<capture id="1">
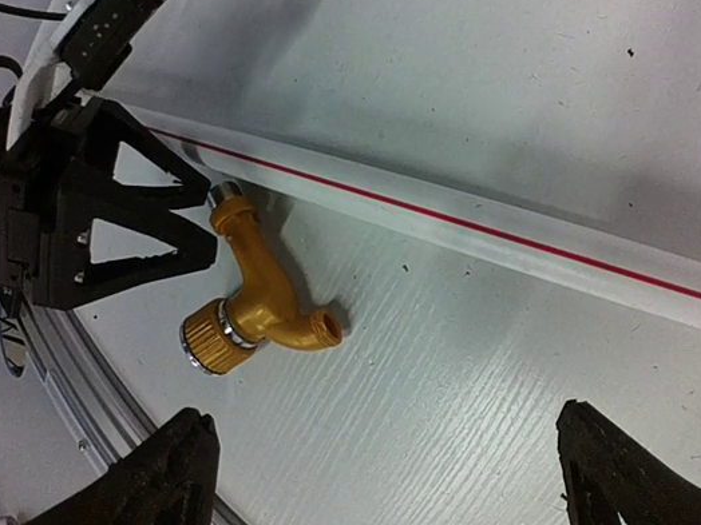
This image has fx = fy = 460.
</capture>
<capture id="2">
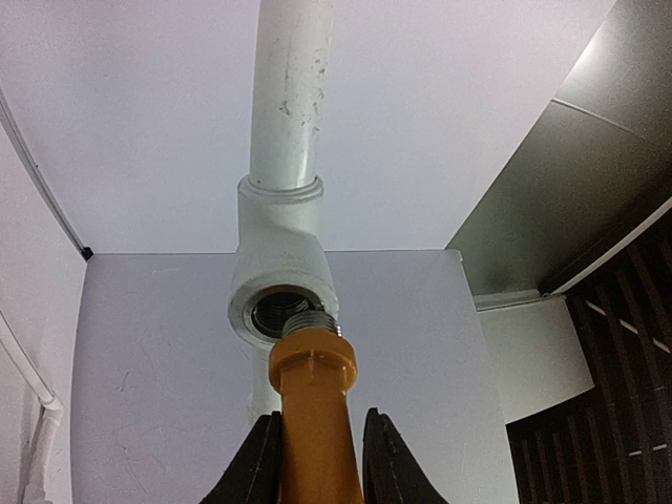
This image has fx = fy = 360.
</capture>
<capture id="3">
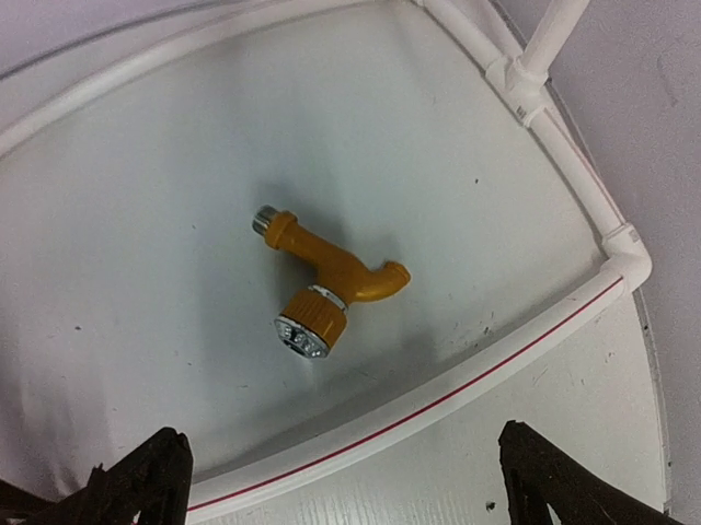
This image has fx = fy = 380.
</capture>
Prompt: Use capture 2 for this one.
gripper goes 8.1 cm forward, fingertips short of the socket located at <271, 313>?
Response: nope

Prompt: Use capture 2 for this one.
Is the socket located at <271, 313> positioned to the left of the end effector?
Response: yep

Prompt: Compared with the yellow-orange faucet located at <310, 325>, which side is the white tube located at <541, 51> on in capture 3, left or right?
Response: right

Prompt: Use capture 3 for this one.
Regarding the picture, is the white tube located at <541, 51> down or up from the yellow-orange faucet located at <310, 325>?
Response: up

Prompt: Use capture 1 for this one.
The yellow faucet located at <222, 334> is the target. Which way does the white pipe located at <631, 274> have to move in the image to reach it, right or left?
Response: left

